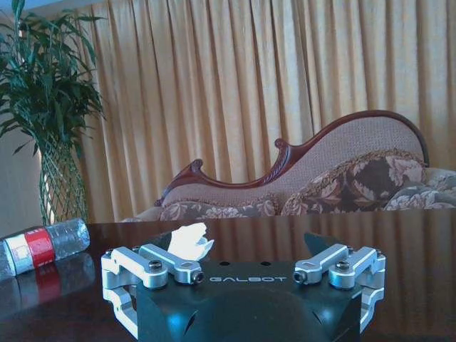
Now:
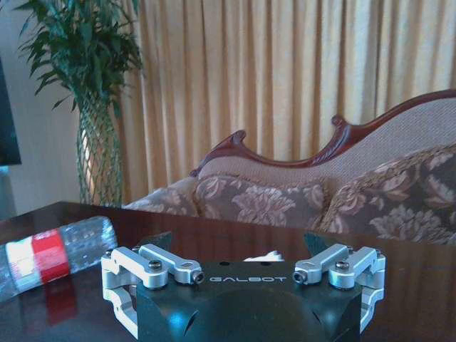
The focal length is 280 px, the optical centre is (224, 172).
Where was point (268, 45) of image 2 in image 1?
[217, 84]
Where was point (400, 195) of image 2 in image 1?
[334, 199]
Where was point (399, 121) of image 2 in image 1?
[328, 139]
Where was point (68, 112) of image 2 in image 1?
[29, 157]
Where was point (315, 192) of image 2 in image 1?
[267, 206]
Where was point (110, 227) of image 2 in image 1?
[83, 226]
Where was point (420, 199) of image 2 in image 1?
[350, 200]
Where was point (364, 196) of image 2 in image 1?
[306, 204]
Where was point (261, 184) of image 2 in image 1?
[219, 205]
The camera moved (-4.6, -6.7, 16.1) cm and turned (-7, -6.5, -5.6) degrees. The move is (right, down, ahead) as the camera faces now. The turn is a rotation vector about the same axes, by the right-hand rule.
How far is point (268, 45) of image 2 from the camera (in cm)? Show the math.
In image 1: (217, 84)
Lens distortion: small
Without the rotation = (217, 84) rotated by (7, 6.5, 5.6) degrees = (260, 45)
Disparity in x = 260 - 268 = -8 px, too small to triangulate
Depth ~ 204.7 cm
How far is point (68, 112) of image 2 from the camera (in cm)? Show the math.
In image 1: (29, 157)
Lens distortion: small
Without the rotation = (29, 157) rotated by (7, 6.5, 5.6) degrees = (74, 108)
Disparity in x = 74 - 68 = 6 px, too small to triangulate
Depth ~ 262.3 cm
